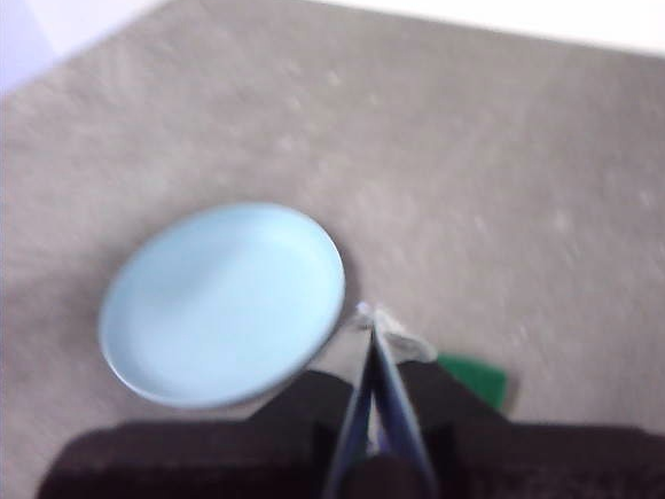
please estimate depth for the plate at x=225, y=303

Maybe 45.7 centimetres.

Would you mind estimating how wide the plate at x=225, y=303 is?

20.0 centimetres or so.

